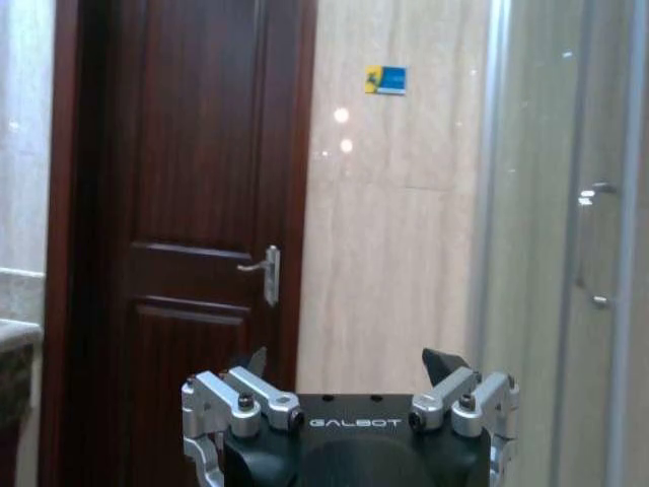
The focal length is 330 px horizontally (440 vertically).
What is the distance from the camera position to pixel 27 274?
1.046m

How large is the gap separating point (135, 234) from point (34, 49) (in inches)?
20.98

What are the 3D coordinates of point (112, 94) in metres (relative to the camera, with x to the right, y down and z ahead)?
(-0.756, -0.394, 1.136)

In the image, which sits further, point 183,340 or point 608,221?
point 183,340

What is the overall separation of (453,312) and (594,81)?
553mm

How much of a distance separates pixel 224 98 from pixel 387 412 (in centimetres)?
113.6

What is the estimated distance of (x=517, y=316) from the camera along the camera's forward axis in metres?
0.911

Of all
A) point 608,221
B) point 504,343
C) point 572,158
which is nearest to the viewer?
point 608,221

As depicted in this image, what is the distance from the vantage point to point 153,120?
113.2cm

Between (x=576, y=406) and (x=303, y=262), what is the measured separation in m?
0.688

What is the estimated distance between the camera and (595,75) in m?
0.569

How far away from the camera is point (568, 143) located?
2.034 feet

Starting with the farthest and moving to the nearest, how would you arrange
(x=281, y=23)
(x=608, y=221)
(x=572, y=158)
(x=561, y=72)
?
(x=281, y=23)
(x=561, y=72)
(x=572, y=158)
(x=608, y=221)

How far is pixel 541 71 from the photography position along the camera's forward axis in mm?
765

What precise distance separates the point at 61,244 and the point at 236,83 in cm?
67.8

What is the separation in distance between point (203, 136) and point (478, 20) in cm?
91.0

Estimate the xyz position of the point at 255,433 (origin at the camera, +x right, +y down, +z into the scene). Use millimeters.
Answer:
(-29, 54, 127)

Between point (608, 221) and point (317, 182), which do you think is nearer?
point (608, 221)

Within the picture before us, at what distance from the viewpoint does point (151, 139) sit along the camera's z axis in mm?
1134

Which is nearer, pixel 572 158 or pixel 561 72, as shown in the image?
pixel 572 158

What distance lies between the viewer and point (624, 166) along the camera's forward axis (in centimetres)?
52.9

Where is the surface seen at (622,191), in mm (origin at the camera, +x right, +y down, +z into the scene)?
(468, -66, 530)

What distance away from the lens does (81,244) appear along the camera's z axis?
1.083m
